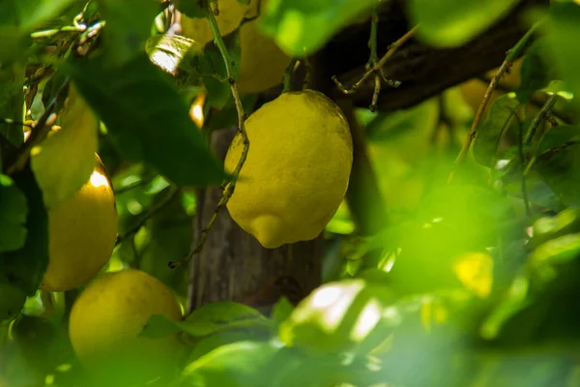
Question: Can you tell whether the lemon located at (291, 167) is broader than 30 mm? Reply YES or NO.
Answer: YES

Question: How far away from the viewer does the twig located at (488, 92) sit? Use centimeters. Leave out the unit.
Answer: 87.6

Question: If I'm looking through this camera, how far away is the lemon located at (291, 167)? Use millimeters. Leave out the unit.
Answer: 797

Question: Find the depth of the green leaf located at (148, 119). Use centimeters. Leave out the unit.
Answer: 65.3

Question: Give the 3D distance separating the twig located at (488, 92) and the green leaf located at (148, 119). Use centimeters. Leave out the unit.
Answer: 29.6

